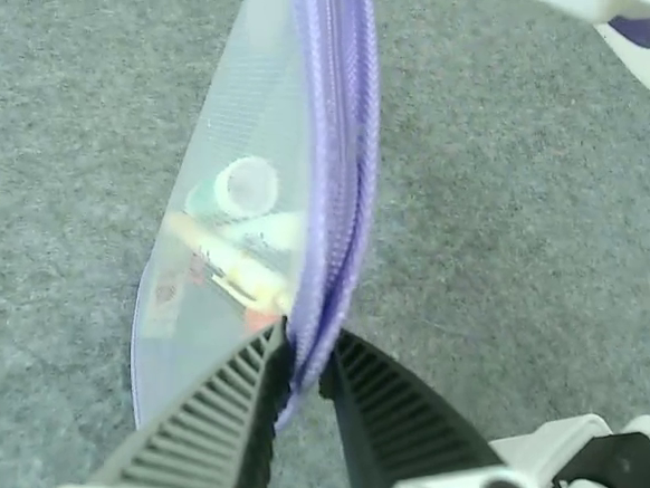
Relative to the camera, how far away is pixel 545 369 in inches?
14.10

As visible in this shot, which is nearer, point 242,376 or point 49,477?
point 242,376

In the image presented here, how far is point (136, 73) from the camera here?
0.359 metres

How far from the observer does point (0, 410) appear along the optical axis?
240mm

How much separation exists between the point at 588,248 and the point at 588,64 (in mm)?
266

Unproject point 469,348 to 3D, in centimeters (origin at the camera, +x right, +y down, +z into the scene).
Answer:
(10.0, 7.2, 34.5)

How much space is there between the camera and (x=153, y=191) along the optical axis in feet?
1.052

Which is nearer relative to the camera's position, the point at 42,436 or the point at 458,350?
the point at 42,436

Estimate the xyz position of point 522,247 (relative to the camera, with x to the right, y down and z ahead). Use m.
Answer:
(0.160, 0.003, 0.407)

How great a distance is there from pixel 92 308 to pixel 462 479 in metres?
0.248

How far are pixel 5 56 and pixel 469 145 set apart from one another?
35.4 centimetres

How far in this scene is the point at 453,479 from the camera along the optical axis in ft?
0.249

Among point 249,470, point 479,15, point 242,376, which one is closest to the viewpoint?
point 249,470

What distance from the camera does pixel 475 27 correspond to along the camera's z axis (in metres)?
0.533

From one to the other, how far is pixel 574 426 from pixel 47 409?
0.817ft

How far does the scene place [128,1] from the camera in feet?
1.273

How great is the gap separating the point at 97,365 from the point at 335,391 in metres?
0.194

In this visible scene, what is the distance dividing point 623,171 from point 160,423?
538 millimetres

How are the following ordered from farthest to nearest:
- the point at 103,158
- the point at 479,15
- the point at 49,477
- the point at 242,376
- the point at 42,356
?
1. the point at 479,15
2. the point at 103,158
3. the point at 42,356
4. the point at 49,477
5. the point at 242,376

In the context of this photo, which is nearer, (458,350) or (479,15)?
(458,350)

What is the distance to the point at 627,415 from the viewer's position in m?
0.363

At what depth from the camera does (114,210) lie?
30.6 centimetres

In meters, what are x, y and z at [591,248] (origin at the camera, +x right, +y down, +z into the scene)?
(0.231, 0.004, 0.434)
